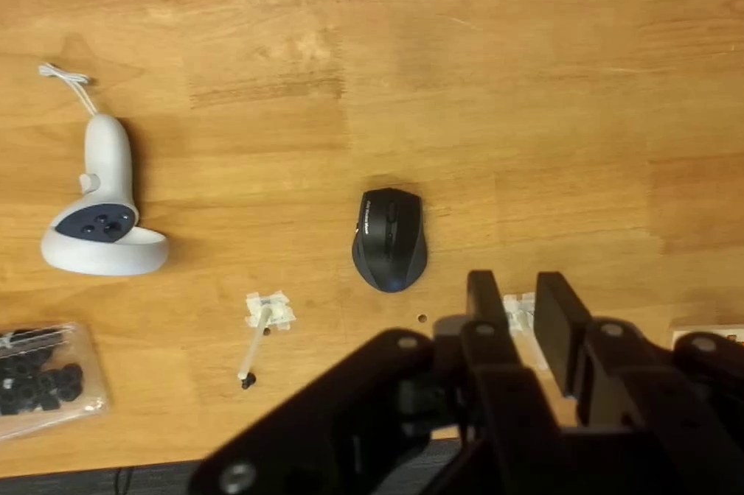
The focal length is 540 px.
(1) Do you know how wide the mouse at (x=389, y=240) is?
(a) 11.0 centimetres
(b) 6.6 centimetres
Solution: b
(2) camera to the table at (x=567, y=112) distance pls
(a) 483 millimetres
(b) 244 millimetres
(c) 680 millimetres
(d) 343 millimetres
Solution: a
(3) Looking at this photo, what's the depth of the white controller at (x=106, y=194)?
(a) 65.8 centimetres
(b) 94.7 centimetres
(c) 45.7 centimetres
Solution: c
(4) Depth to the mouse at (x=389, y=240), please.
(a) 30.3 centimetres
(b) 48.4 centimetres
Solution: b
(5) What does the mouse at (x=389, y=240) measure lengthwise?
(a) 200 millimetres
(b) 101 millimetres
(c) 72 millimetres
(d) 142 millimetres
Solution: b
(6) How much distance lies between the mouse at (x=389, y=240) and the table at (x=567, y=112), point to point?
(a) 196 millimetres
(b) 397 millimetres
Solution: a
